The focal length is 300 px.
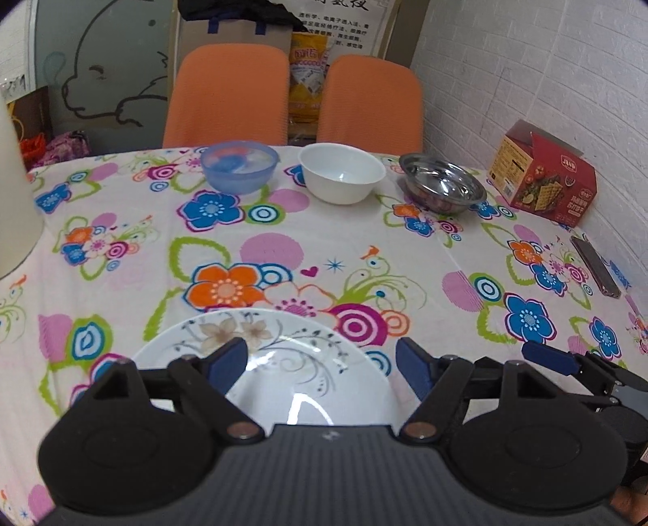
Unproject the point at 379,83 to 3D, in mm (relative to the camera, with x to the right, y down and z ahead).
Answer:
(148, -611, 851)

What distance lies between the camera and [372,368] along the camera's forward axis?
173 mm

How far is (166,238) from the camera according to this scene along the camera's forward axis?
287 mm

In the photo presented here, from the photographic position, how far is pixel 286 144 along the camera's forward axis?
0.826 metres

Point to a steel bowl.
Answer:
(442, 187)

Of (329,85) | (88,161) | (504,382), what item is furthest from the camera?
(329,85)

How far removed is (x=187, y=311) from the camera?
9.22 inches

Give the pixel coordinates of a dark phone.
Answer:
(595, 265)

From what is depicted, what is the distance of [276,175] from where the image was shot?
413 millimetres

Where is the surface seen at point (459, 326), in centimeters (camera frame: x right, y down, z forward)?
(12.6, 5.8, 28.1)

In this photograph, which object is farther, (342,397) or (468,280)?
(468,280)

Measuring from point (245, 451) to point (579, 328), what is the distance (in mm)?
448

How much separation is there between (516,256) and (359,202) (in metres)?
0.251

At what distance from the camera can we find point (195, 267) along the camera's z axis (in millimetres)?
269

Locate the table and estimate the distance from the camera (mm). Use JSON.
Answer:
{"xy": [365, 251], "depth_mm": 332}

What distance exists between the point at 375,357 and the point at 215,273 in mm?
164

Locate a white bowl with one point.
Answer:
(342, 177)

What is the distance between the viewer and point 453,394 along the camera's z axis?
0.073 metres

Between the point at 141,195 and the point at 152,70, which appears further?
the point at 152,70

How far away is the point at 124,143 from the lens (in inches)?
45.53

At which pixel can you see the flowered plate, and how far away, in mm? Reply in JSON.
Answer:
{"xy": [284, 364], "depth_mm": 196}

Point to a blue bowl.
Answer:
(240,167)

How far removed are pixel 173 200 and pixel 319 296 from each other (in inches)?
8.80
